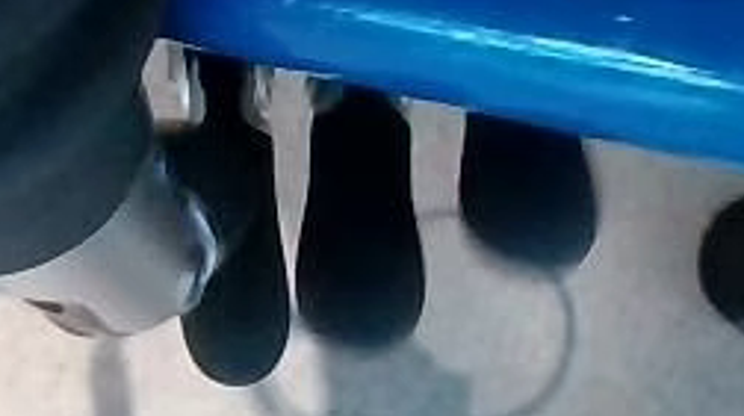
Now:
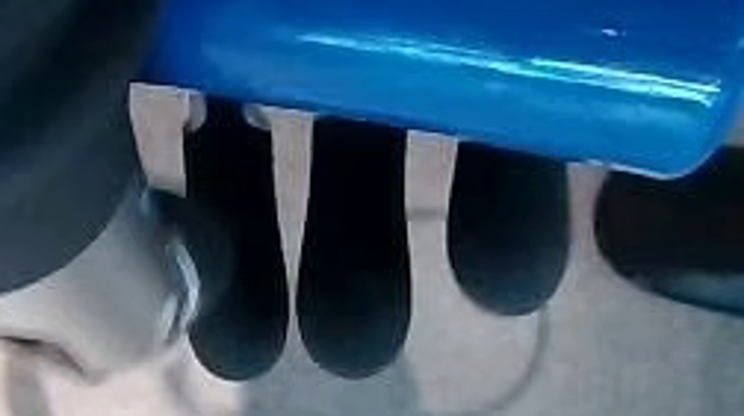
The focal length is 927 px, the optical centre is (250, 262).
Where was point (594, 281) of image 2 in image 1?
[693, 319]
